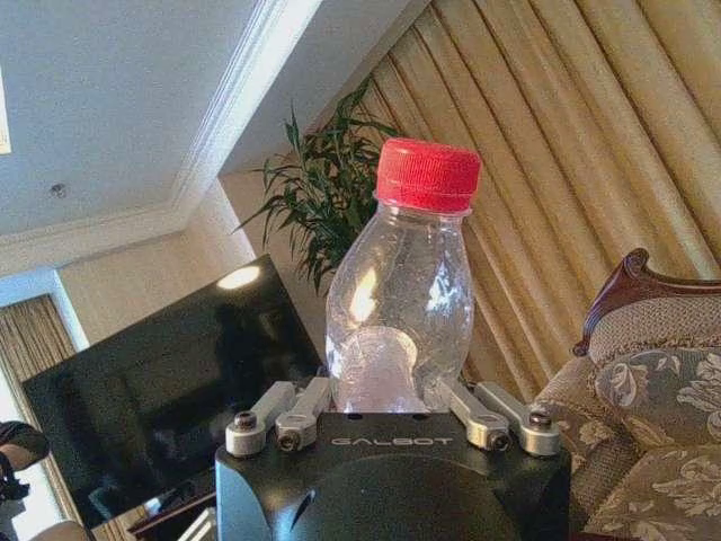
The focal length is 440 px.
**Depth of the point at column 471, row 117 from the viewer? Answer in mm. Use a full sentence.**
In camera coordinates, the point at column 471, row 117 has a depth of 2266 mm.

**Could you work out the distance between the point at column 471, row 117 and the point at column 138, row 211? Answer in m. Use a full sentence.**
Between the point at column 471, row 117 and the point at column 138, row 211, the distance is 2.430 m.

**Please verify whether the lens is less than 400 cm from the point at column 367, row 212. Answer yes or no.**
Yes

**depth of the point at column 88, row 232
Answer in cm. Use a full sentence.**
Looking through the camera, the point at column 88, row 232 is about 304.2 cm away.

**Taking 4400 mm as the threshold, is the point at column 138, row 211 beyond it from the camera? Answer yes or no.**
No

